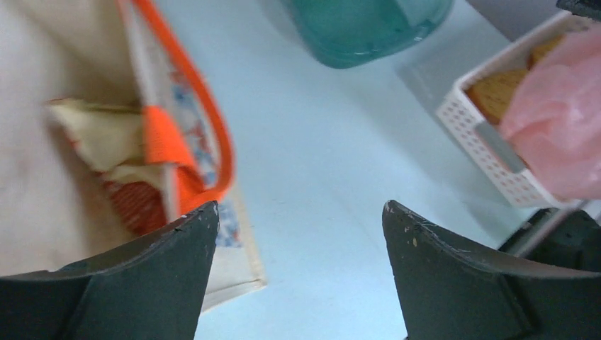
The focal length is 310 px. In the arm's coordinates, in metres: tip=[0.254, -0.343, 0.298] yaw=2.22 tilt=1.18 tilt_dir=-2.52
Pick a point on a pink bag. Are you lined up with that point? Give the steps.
Pink bag: at (549, 127)
Spot straight below the gripper: (289, 248)
Error right in the image ≈ 0.298 m
Error up in the image ≈ 0.126 m
Image right, in the arm's axes = (cos(yaw), sin(yaw)) = (cos(2.22), sin(2.22)) = (-0.605, 0.797)
Image up, in the arm's axes = (-sin(yaw), cos(yaw)) = (-0.797, -0.605)
Move = error right × image right + error up × image up = 0.298 × (-0.605, 0.797) + 0.126 × (-0.797, -0.605) = (-0.281, 0.161) m
Target = tip + move = (0.254, -0.343) + (-0.281, 0.161) = (-0.027, -0.182) m
Distance to move = √((-0.281)² + 0.161²) = 0.324 m
Lined up (within 0.02 m)? 0.324 ≥ 0.02, so no
